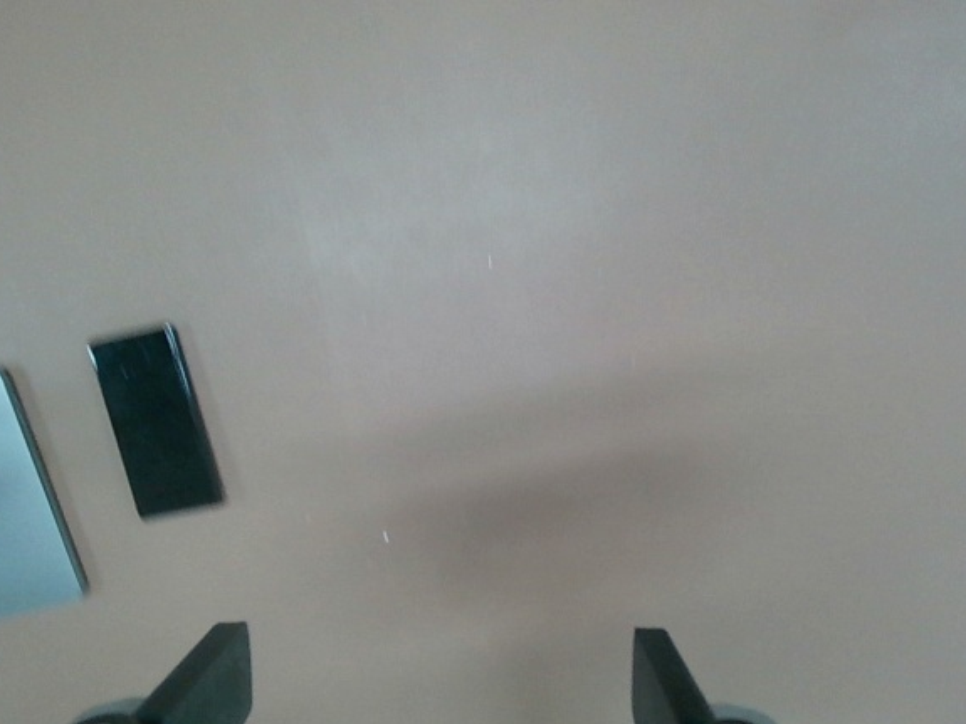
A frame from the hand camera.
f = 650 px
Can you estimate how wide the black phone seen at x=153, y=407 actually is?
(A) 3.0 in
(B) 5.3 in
A
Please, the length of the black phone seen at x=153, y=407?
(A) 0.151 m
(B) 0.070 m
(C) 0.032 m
A
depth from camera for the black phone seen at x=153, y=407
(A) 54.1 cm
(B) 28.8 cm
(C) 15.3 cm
A
